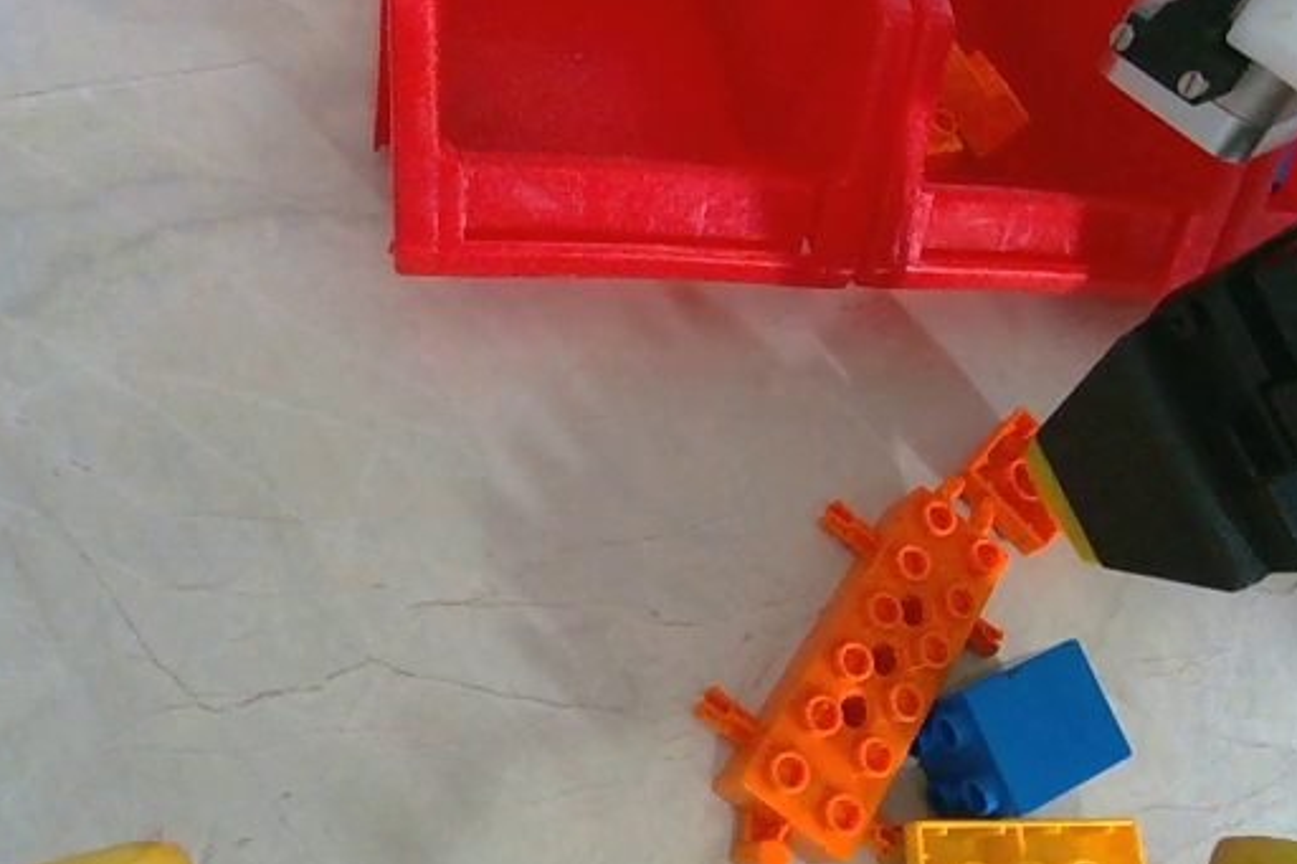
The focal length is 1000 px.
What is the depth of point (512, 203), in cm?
22.9
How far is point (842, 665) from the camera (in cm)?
23.6
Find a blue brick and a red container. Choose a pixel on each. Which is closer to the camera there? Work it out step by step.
Blue brick: pixel (1012, 743), depth ≈ 23.4 cm
Red container: pixel (629, 92), depth ≈ 29.6 cm
Comparison: 23.4 < 29.6
Answer: blue brick
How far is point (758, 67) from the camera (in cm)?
29.1
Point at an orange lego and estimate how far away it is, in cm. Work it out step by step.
Location: (999, 472)
Opposite edges: (997, 430), (1021, 552)
Apparent size = √((1021 - 997)² + (552 - 430)²) = 124 px
Actual size ≈ 3.6 cm
Depth = focal length × actual size / apparent size = 1000 × 3.6 / 124 = 29.0 cm
